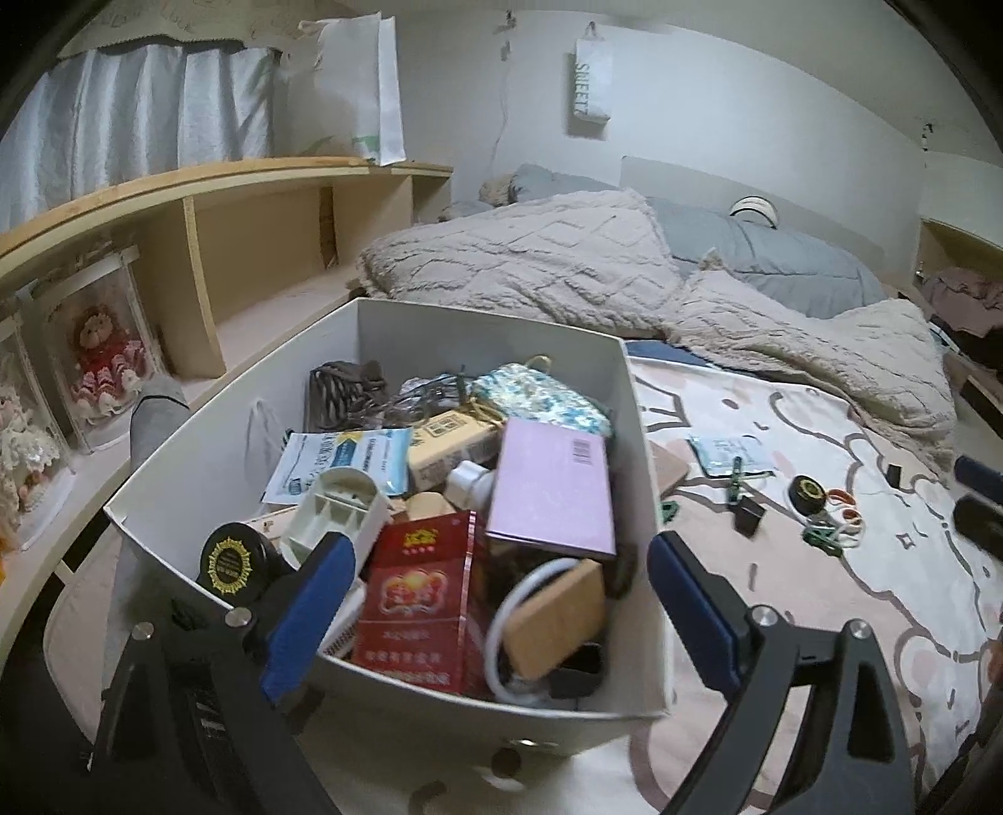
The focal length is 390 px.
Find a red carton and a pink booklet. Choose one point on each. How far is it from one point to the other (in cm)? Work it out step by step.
Red carton: pixel (423, 620), depth ≈ 14.3 cm
Pink booklet: pixel (551, 502), depth ≈ 19.5 cm
Offset across the image ≈ 7.2 cm
Depth offset = 19.5 - 14.3 = 5.2 cm
Total distance = sqrt(offset across the image^2 + depth offset^2) = sqrt(7.2^2 + 5.2^2) = 8.9 cm
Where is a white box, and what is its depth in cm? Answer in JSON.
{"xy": [204, 479], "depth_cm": 19.0}
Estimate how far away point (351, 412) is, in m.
0.30
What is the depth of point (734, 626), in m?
0.06
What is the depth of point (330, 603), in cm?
8.7
